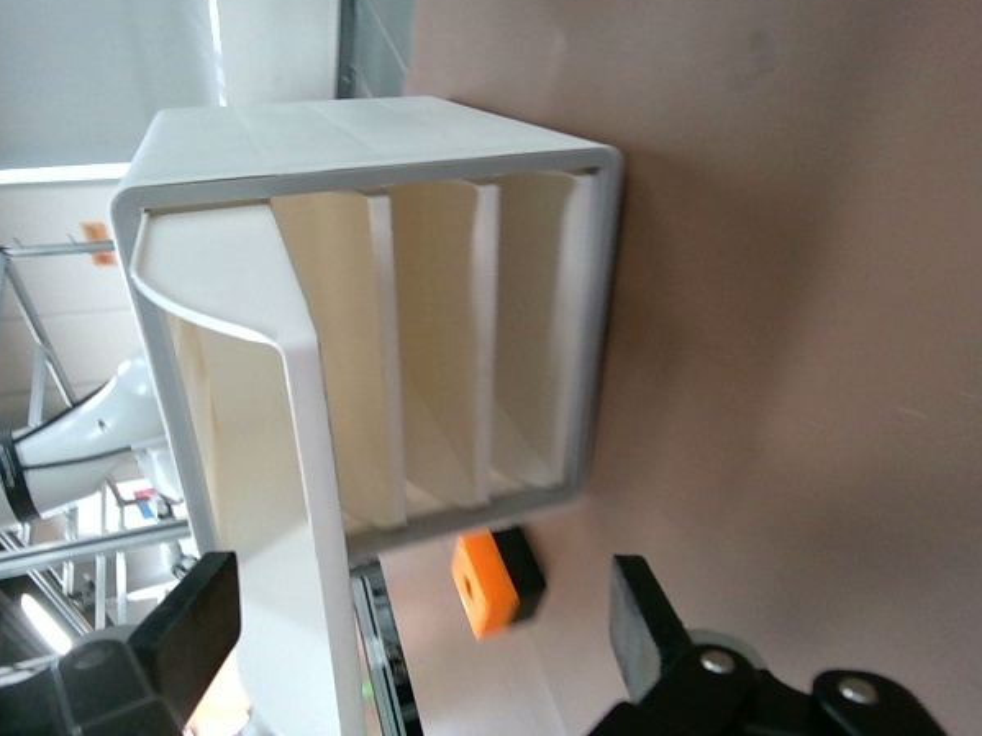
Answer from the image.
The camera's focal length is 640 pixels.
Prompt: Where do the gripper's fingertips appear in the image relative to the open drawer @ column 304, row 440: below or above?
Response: Below

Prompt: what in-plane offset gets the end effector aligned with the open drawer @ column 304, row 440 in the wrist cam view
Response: Left by 4.7 centimeters / up by 2.4 centimeters

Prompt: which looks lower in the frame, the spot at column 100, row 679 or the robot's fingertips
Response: The spot at column 100, row 679

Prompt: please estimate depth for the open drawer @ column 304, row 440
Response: 22.8 centimeters

